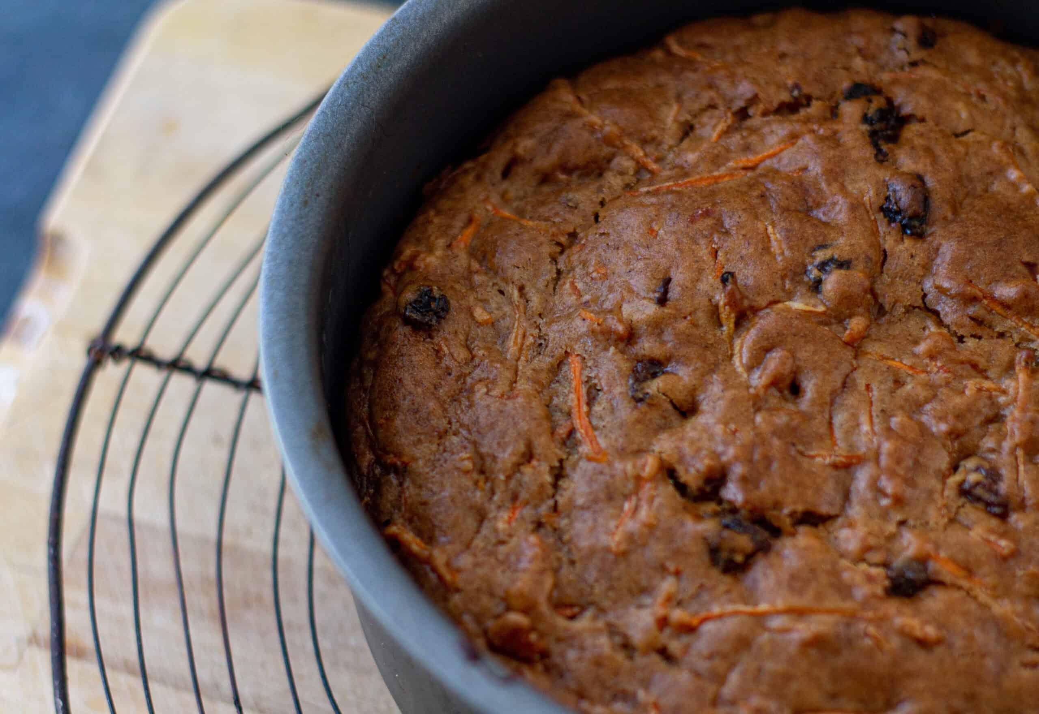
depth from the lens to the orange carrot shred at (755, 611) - 10 inches
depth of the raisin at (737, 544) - 10 inches
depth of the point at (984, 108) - 12 inches
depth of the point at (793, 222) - 11 inches
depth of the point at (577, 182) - 12 inches
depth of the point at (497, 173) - 12 inches
